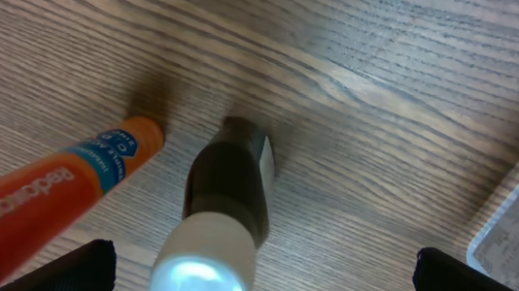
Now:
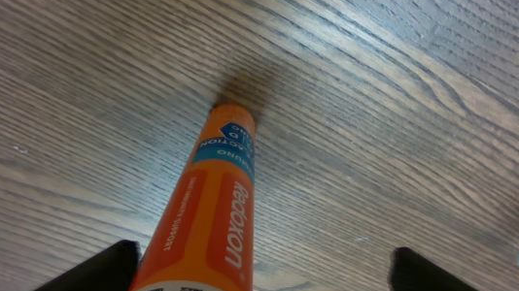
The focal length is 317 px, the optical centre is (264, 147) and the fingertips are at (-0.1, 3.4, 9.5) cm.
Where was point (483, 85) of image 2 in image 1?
[370, 77]
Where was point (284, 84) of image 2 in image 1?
[181, 95]
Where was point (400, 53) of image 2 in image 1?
[280, 54]
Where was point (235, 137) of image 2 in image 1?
[106, 138]
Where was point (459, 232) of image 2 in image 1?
[390, 230]
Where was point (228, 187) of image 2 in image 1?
[46, 170]
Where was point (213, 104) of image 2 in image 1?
[124, 118]
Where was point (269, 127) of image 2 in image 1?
[177, 135]
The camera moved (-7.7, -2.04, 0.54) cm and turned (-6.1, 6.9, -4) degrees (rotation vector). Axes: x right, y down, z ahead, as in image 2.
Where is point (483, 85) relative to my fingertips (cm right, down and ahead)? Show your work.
Same point in image 1: (370, 77)
Lens distortion: small
Corrected for the turn = (370, 77) rotated by (6.1, -6.9, 4) degrees = (337, 50)
Parallax in x = 337 - 483 = -146 px
Pixels from centre = 337 - 264 = 73 px
Depth = (focal length × move right - pixels from centre × move ahead) / parallax = (317 × (-7.7) - 73 × 0.54) / (-146) = (-2440.9 - 39.42) / (-146) = -2480.32 / (-146) = 17.0 cm
Right of the camera ≈ 11.9 cm
Down from the camera ≈ -3.4 cm
From the fingertips = (right, down, depth) - fingertips = (11.9, -3.4, 17.0) - (-0.1, 3.4, 9.5) = (12.0, -6.8, 7.5) cm
Between the fingers? no
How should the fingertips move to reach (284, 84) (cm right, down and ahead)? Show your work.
Same point in image 1: (181, 95)
Lens distortion: small
Corrected for the turn = (181, 95) rotated by (6.1, -6.9, 4) degrees = (141, 49)
Parallax in x = 141 - 284 = -143 px
Pixels from centre = 141 - 264 = -123 px
Depth = (focal length × move right - pixels from centre × move ahead) / parallax = (317 × (-7.7) - (-123) × 0.54) / (-143) = (-2440.9 - (-66.42)) / (-143) = -2374.48 / (-143) = 16.6 cm
Right of the camera = (x - centre x) × depth / focal length = (284 - 264) × 16.6 / 317 = 1.0 cm
Down from the camera = (y - centre y) × depth / focal length = (84 - 147) × 16.6 / 317 = -3.3 cm
From the fingertips = (right, down, depth) - fingertips = (1.0, -3.3, 16.6) - (-0.1, 3.4, 9.5) = (1.1, -6.7, 7.1) cm
Between the fingers? no
